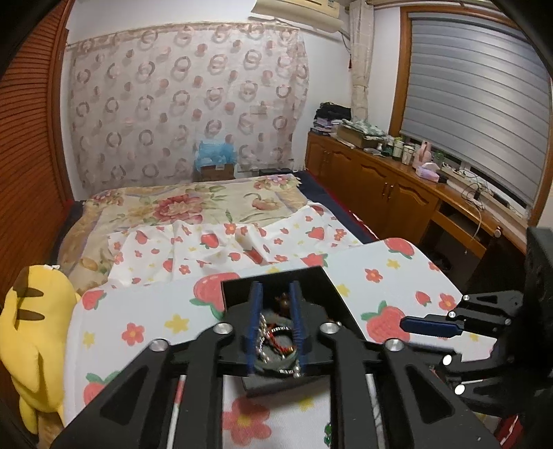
Report the point-to-point distance between the spot at pixel (221, 348) and the spot at pixel (279, 127). In metres, please. No need to be exact. roughly 2.1 meters
The spot at pixel (236, 159) — depth? In metres, please. No need to be exact. Roughly 2.0 meters.
Depth-wise, which is further back, the spot at pixel (283, 164) or the spot at pixel (221, 348)? the spot at pixel (283, 164)
From the camera's point of view, is the spot at pixel (279, 127) more than 1 meter away? Return a boolean. True
Tell me the distance between the camera and the spot at pixel (331, 99). In metres, please. No need to be exact. I'd estimate 1.9 meters.
Estimate the distance from the camera to the spot at pixel (262, 181). In metres, please. No need to be exact. I'd estimate 1.3 meters.
